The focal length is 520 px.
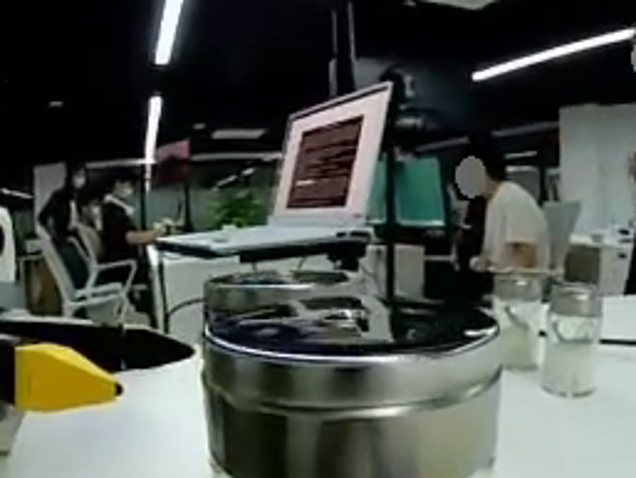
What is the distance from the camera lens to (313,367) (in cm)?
7.0

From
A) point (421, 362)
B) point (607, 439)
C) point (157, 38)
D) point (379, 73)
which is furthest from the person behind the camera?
point (157, 38)

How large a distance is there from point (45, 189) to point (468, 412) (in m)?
5.633

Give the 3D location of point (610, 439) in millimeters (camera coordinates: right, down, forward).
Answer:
(193, 124, 288)

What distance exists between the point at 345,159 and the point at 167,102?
15.953 ft

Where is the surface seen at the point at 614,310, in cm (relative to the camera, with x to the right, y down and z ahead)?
(49.2, 9.9, 76.7)

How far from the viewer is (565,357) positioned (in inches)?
14.63

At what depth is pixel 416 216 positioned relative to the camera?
6.494 feet

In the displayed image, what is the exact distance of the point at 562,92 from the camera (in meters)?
5.258

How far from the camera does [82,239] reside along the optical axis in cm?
334.4

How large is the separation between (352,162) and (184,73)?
4.636 meters

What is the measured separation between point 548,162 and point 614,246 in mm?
2861

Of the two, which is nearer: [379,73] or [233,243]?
[233,243]

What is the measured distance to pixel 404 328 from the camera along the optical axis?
0.081 metres

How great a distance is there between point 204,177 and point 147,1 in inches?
83.24

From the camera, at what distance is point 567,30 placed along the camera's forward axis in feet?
12.753

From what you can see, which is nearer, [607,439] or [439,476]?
[439,476]

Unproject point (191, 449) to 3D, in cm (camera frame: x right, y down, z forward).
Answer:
(-8.3, 13.1, 30.8)

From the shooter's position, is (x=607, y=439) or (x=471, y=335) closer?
(x=471, y=335)

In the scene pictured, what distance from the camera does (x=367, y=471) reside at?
0.226ft

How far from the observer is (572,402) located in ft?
1.188

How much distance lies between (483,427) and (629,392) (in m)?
0.395

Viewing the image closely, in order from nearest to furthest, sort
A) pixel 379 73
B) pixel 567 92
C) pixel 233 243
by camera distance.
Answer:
pixel 233 243 < pixel 379 73 < pixel 567 92
